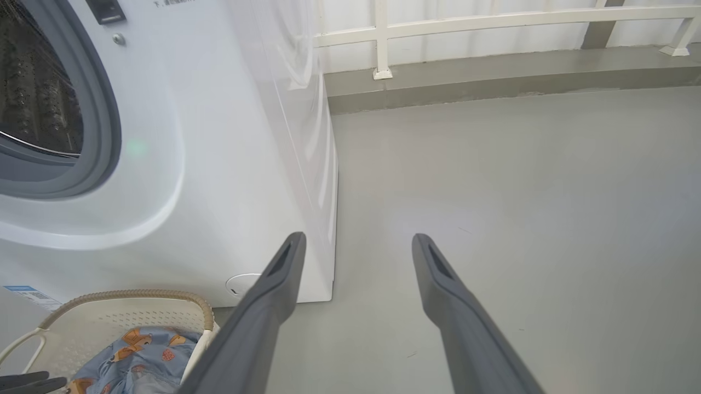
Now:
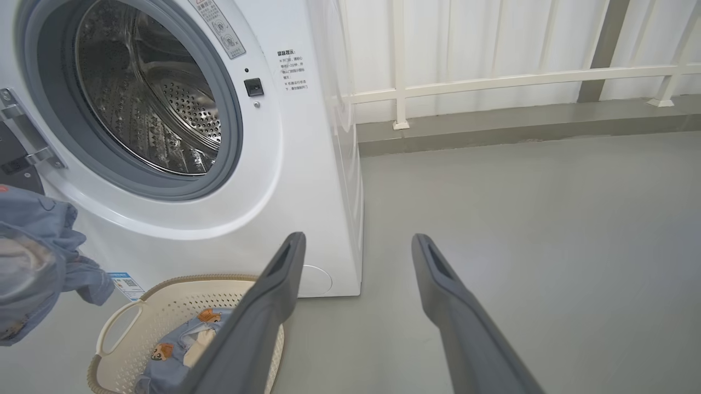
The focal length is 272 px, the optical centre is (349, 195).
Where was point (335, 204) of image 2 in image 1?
[284, 201]
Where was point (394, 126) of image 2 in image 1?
[374, 75]
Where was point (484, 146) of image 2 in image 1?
[477, 100]
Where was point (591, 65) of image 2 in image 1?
[605, 3]
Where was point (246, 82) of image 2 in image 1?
[90, 0]
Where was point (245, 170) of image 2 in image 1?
[135, 149]
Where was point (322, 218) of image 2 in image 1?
[267, 218]
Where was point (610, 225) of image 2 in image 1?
[624, 198]
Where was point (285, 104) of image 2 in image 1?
[163, 34]
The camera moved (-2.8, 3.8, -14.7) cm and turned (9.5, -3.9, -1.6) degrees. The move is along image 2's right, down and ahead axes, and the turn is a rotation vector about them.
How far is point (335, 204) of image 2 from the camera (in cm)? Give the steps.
Match in image 1: (284, 201)
Lens distortion: small
With the camera's turn undone = (284, 201) rotated by (-9.5, 3.9, 1.6) degrees = (302, 245)
Parallax in y = 245 - 204 = 41 px
Pixels from centre = 245 - 195 = 50 px
Depth = (focal length * move down - pixels from centre * move ahead) / parallax = (272 * 3.8 - 50 * (-14.7)) / 41 = (1033.6 - (-735)) / 41 = 1768.6 / 41 = 43.1 cm
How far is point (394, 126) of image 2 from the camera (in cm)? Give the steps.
Match in image 1: (374, 75)
Lens distortion: small
With the camera's turn undone = (374, 75) rotated by (-9.5, 3.9, 1.6) degrees = (394, 126)
Parallax in x = 394 - 394 = 0 px, too small to triangulate
Depth by eye: about 116.8 cm
